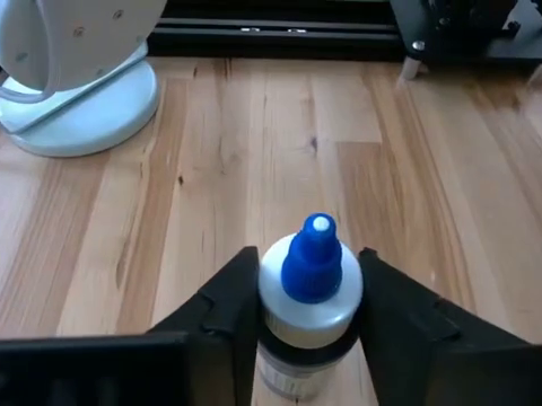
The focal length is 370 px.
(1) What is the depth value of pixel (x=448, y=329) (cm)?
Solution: 6.1 cm, roughly.
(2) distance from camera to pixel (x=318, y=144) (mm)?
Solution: Its depth is about 243 mm.
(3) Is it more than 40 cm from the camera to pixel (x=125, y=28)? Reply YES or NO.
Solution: NO
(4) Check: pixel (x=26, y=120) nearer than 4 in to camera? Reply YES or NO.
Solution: NO
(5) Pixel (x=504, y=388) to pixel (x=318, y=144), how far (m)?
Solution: Looks like 0.209 m.
